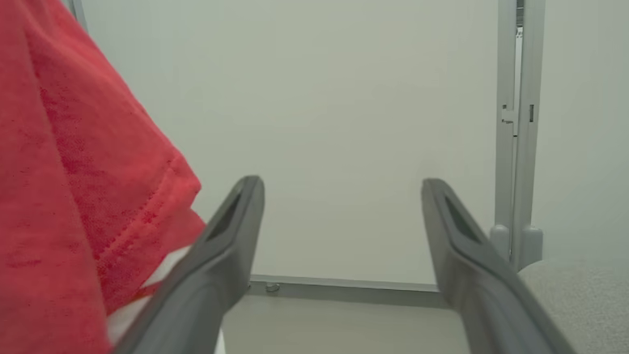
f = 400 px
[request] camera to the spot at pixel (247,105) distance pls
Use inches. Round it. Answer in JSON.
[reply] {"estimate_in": 37}
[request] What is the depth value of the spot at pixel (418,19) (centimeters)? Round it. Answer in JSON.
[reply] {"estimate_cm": 77}
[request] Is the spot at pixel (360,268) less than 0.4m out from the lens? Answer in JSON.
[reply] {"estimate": false}
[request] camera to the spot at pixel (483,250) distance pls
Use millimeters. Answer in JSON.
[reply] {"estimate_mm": 83}
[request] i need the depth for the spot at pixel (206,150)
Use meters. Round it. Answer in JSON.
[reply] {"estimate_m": 1.00}
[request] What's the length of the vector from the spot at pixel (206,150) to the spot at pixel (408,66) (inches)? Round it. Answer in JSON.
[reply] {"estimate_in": 21}
